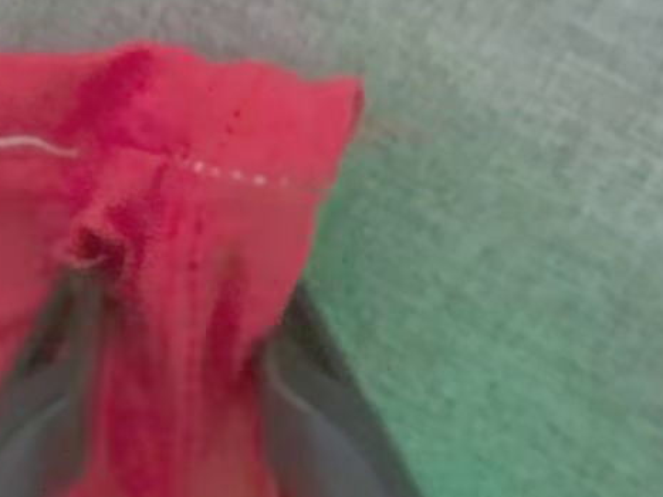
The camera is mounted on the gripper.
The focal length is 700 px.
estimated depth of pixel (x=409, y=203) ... 10cm
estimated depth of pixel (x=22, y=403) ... 7cm
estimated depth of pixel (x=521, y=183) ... 10cm
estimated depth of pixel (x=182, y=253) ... 8cm
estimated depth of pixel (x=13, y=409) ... 7cm
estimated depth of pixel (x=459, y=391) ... 11cm
